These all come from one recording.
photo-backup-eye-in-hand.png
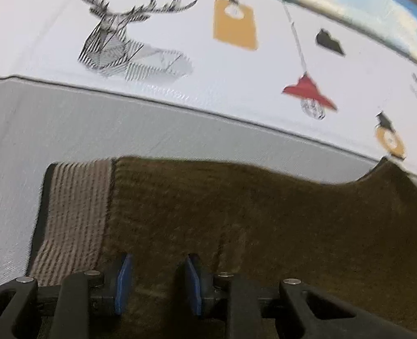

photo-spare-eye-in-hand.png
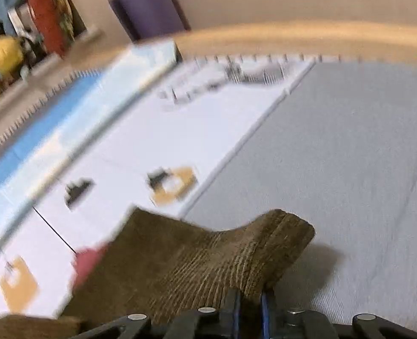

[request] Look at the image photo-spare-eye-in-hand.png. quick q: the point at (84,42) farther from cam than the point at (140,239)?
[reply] Yes
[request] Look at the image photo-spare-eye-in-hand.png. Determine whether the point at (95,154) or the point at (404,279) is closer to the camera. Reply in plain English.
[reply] Of the point at (95,154) and the point at (404,279), the shallower in depth is the point at (404,279).
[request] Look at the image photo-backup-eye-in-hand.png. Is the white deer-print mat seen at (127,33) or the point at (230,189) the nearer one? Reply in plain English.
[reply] For the white deer-print mat seen at (127,33) versus the point at (230,189), closer to the camera is the point at (230,189).
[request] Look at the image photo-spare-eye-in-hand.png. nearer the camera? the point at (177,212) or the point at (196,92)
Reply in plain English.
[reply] Between the point at (196,92) and the point at (177,212), the nearer to the camera turns out to be the point at (177,212).
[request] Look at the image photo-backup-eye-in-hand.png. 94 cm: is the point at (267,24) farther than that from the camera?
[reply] No
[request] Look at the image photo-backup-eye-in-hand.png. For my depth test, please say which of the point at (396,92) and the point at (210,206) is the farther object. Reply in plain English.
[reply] Between the point at (210,206) and the point at (396,92), the one that lies farther from the camera is the point at (396,92).
